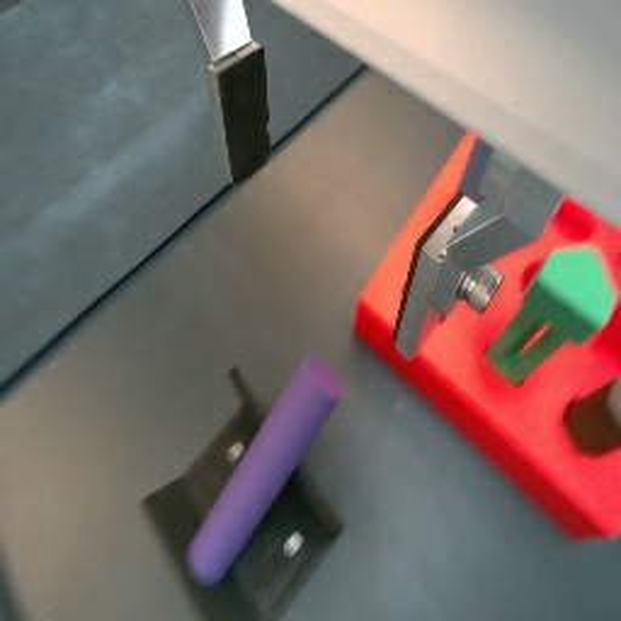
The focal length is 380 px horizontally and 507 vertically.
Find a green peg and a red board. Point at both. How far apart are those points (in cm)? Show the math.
Green peg: at (563, 304), depth ≈ 22.4 cm
Red board: at (498, 416), depth ≈ 29.8 cm
Difference in the image plane ≈ 6.6 cm
Depth difference = 29.8 - 22.4 = 7.4 cm
Straight-line distance = √(difference in the image plane² + depth difference²) = √(6.6² + 7.4²) = 9.9 cm
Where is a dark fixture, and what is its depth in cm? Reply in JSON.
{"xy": [175, 517], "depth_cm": 30.2}
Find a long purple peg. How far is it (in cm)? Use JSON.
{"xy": [268, 464], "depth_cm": 25.5}
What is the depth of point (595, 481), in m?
0.281
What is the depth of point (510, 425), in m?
0.296
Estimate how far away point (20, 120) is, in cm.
34.7
